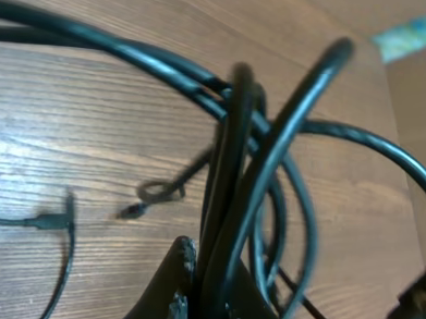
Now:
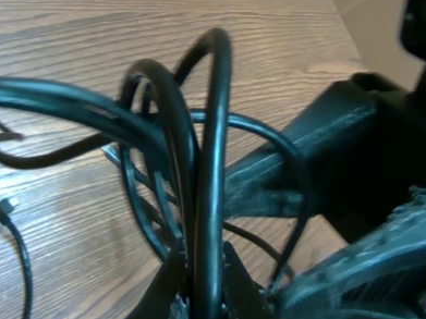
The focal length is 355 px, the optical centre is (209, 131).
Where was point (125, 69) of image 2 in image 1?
[202, 128]
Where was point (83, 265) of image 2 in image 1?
[104, 297]
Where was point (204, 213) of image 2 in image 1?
on the gripper
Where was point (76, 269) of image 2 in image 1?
[98, 299]
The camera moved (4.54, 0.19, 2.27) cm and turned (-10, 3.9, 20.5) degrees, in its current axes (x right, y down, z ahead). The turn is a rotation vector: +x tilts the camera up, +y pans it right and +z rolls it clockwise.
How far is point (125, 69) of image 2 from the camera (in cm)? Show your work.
In image 1: (202, 128)
Lens distortion: small
With the camera's turn undone = (202, 128) rotated by (10, -3.9, -20.5) degrees = (166, 74)
Parallax in x = 166 - 125 = 41 px
Pixels from centre = 166 - 209 = -43 px
Depth = (focal length × move right - pixels from centre × move ahead) / parallax = (355 × 4.54 - (-43) × 2.27) / 41 = (1611.7 - (-97.61)) / 41 = 1709.31 / 41 = 41.7 cm
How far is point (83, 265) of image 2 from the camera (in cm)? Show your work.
In image 1: (104, 297)
Lens distortion: small
With the camera's turn undone = (104, 297) rotated by (10, -3.9, -20.5) degrees = (137, 258)
Parallax in x = 137 - 83 = 54 px
Pixels from centre = 137 - 209 = -72 px
Depth = (focal length × move right - pixels from centre × move ahead) / parallax = (355 × 4.54 - (-72) × 2.27) / 54 = (1611.7 - (-163.44)) / 54 = 1775.14 / 54 = 32.9 cm
